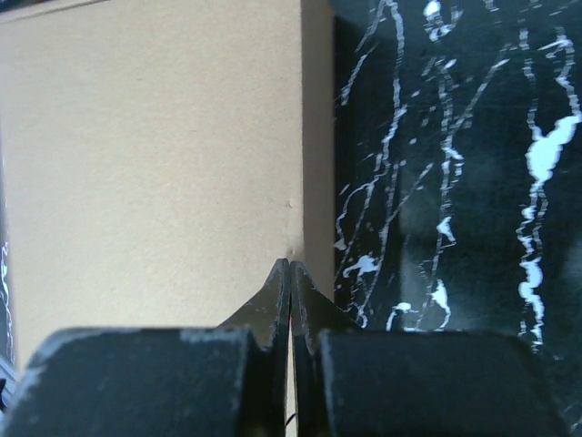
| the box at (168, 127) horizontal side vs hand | left |
